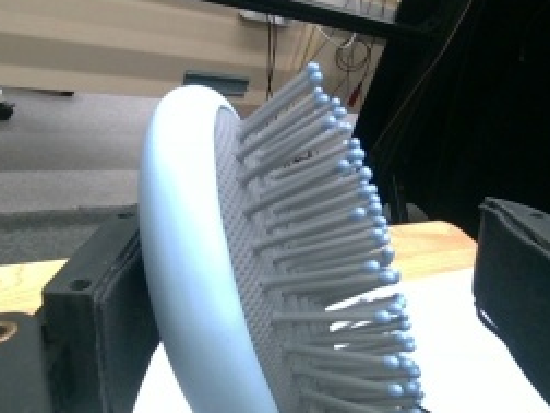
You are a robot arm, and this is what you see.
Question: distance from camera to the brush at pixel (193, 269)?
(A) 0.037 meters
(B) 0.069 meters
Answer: B

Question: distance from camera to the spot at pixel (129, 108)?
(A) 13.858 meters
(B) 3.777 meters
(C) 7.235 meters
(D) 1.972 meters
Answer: D

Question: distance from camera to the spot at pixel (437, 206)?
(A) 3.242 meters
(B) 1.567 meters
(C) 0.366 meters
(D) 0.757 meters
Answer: B

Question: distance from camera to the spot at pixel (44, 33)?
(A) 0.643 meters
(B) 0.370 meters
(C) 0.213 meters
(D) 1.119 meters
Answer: D

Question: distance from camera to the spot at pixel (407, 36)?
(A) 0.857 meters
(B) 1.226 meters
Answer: B

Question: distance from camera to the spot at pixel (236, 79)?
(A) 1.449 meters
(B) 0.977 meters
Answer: A

